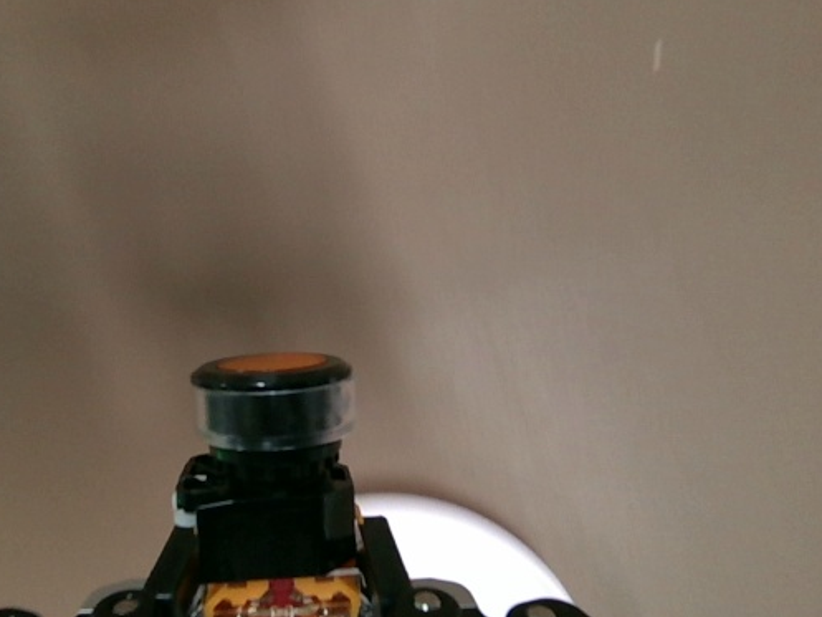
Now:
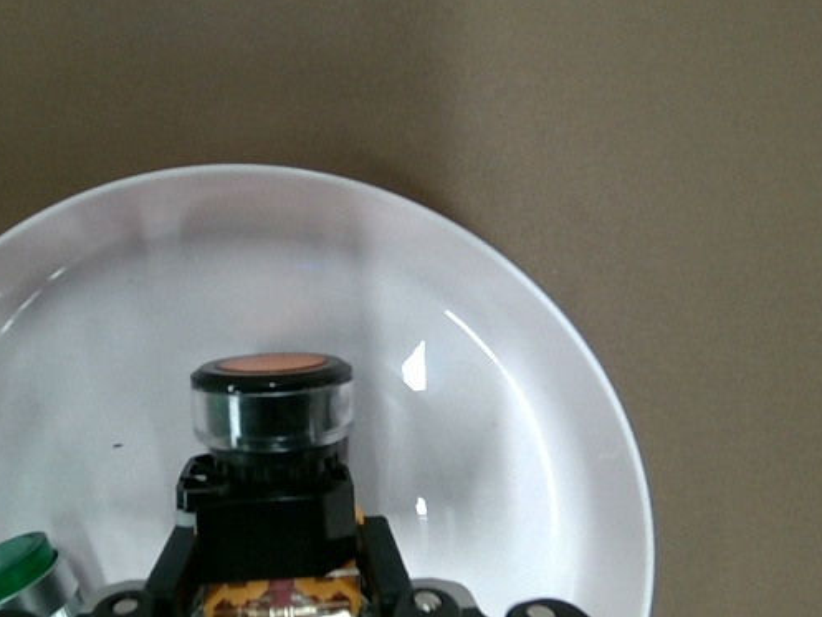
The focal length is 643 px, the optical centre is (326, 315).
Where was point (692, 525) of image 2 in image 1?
[622, 611]
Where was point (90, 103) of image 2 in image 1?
hidden
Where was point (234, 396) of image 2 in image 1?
moved
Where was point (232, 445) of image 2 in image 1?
moved
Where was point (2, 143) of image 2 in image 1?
hidden
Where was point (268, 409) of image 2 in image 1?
moved
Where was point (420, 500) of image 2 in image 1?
out of view
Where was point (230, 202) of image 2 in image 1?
hidden
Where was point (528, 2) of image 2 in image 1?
[450, 377]
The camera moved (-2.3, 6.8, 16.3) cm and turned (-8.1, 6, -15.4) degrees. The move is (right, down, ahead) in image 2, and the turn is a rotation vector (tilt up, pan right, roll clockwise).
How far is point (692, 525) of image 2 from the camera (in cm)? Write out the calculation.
Match in image 1: (622, 611)
Lens distortion: small
Without the rotation = (622, 611) rotated by (8.1, -6, 15.4) degrees = (462, 552)
Shift in x = 462 - 692 = -230 px
Pixels from centre = 462 - 326 = 136 px
Depth = (focal length * move right - pixels from centre * move ahead) / shift = (643 * (-2.3) - 136 * 16.3) / (-230) = (-1478.9 - 2216.8) / (-230) = -3695.7 / (-230) = 16.1 cm
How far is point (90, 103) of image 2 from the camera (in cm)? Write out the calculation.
Match in image 1: hidden, so can't triangulate
Depth ~ 14.9 cm
